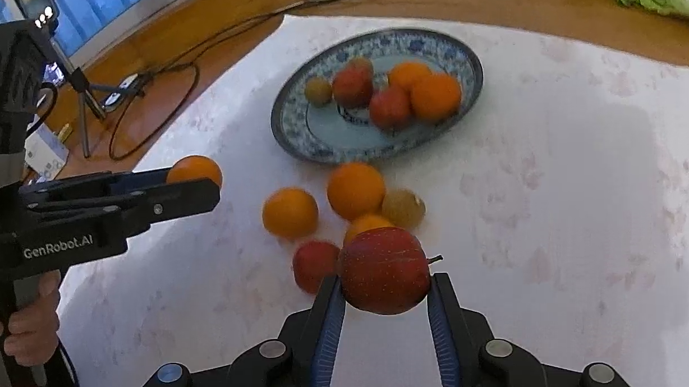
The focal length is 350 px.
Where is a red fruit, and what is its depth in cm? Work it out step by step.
Location: (317, 257)
Endpoints: (296, 282), (333, 243)
Apparent size = sqrt((333 - 296)^2 + (282 - 243)^2) = 54 px
Real size ≈ 3.0 cm
Distance = focal length * real size / apparent size = 350 * 3.0 / 54 = 19.4 cm
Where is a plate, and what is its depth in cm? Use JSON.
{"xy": [329, 133], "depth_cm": 26.5}
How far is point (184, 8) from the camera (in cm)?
48.2
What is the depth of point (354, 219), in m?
0.20
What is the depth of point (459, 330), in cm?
8.6
